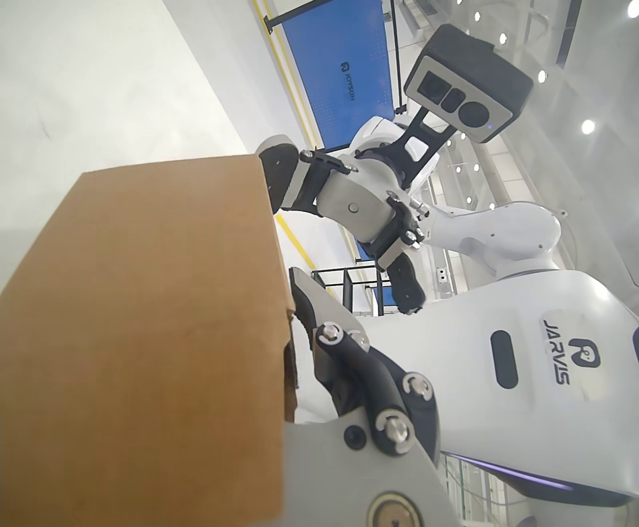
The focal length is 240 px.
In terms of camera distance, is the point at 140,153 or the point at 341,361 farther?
the point at 140,153

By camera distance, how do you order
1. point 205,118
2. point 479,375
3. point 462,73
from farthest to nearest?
point 205,118
point 479,375
point 462,73

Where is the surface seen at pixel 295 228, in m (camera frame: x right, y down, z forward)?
(-0.095, -0.392, 2.394)

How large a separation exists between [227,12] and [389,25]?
1432 millimetres

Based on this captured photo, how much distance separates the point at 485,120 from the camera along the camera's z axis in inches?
5.36

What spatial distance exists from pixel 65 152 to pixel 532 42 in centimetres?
674.5

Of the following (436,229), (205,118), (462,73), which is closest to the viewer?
(462,73)

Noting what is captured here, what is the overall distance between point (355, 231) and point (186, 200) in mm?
140

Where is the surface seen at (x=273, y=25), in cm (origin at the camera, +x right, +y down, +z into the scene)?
(-29.6, -228.3, 210.7)

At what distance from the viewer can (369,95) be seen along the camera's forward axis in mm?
2554

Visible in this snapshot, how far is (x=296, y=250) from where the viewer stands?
7.812 ft

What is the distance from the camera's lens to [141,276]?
2.50 inches

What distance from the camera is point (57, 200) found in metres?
0.231

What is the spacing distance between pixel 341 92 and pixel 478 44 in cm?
306.0

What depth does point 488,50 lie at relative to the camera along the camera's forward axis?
0.401ft

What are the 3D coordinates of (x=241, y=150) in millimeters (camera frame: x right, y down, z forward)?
(-156, -286, 577)

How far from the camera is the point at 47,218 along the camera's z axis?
22.2 cm

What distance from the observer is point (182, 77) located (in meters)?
0.407

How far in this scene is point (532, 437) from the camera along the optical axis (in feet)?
0.771

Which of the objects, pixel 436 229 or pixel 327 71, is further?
pixel 327 71

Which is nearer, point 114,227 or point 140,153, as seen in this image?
point 114,227

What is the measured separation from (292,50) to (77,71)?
2.841 m

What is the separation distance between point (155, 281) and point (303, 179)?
13.7cm
